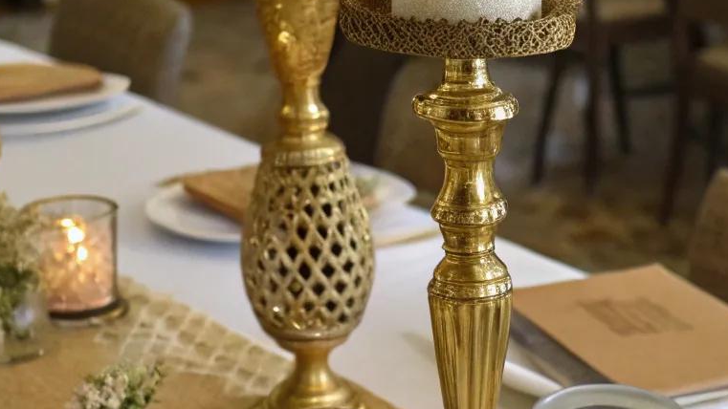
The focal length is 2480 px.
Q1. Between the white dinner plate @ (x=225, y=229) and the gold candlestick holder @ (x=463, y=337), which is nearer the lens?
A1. gold candlestick holder

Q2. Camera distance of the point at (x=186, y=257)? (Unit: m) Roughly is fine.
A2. 1.97

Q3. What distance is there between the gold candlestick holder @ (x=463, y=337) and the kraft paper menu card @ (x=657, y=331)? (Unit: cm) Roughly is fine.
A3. 44

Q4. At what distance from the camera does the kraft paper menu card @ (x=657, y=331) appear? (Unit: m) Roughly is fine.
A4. 1.70

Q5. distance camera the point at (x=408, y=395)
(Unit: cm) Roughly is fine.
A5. 169

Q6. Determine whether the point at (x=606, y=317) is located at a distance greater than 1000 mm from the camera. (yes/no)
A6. Yes

